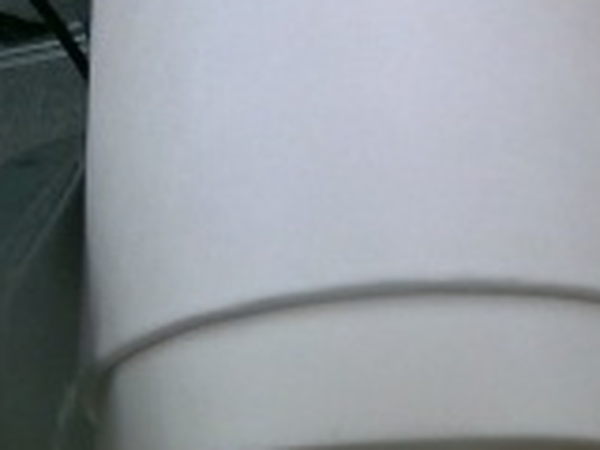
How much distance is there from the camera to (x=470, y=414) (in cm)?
6.0

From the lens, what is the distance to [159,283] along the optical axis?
2.65 inches

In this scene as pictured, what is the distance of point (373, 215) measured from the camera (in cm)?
6.3

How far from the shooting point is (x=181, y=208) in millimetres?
68

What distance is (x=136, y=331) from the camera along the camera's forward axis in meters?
0.068

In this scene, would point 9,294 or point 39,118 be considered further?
point 39,118

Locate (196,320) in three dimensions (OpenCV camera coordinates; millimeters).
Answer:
(-8, 7, 65)

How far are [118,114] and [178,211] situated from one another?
0.014 meters

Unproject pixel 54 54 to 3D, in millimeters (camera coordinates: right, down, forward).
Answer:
(-443, -309, 1448)

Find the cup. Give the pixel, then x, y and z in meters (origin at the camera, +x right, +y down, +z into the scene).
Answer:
(373, 65), at (0.006, -0.013, 0.067)

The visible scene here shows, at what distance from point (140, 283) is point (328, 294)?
0.055 feet

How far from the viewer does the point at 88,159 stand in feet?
0.269

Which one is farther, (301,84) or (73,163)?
(73,163)

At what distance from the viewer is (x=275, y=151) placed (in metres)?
0.066

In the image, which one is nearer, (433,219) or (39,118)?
(433,219)

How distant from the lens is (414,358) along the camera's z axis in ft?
0.199

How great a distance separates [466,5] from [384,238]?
0.022 m
